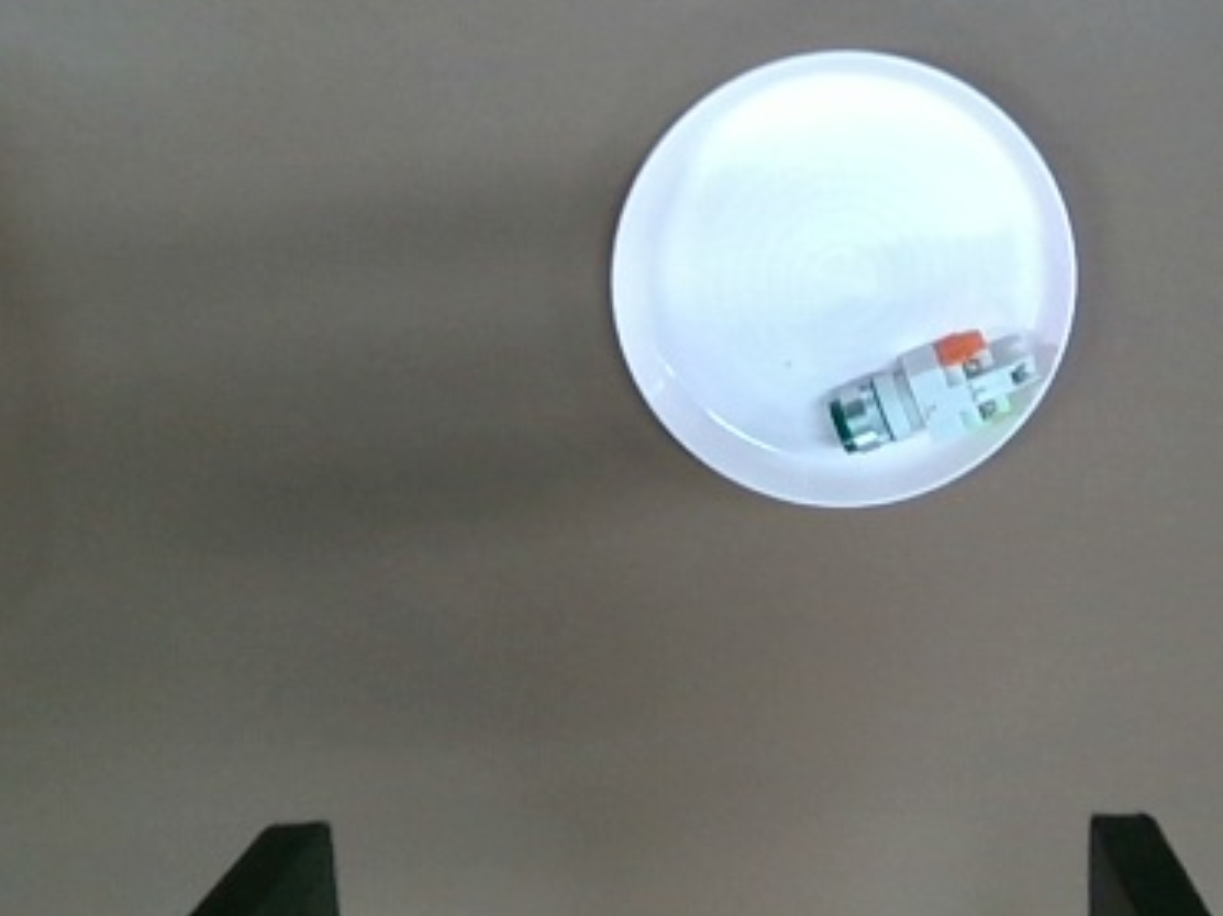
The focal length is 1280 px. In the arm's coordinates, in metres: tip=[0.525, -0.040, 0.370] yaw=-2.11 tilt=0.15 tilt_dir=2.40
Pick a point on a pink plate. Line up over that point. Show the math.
Pink plate: pixel (759, 275)
Where the gripper would land: (790, 284)
Error right in the picture: about -0.013 m
Error up in the picture: about 0.004 m
Picture right, in the arm's axes = (cos(yaw), sin(yaw)) = (cos(-2.11), sin(-2.11)) = (-0.513, -0.858)
Picture up, in the arm's axes = (-sin(yaw), cos(yaw)) = (0.858, -0.513)
Move = error right * picture right + error up * picture up = -0.013 * (-0.513, -0.858) + 0.004 * (0.858, -0.513) = (0.010, 0.009) m
Target = tip + move = (0.525, -0.040) + (0.010, 0.009) = (0.535, -0.031) m
Distance to move = sqrt(0.010^2 + 0.009^2) = 0.013 m
Lined up already (within 0.02 m)? 0.013 < 0.02, so yes
